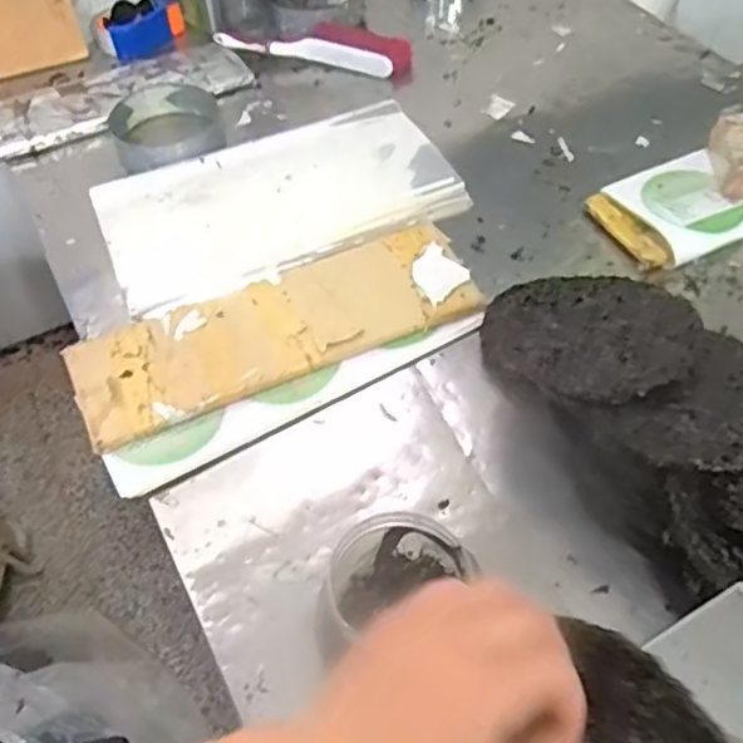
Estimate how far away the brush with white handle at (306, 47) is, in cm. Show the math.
Opposite edges: (218, 31), (411, 71)
Physical span ≈ 36.2 cm
Span in the image = √((411 − 218)² + (71 − 31)²) = 197 px
Focal length ≈ 750 px
Distance from the camera = focal length × physical span ÷ span in the image = 750 × 36.2 ÷ 197 = 137.8 cm
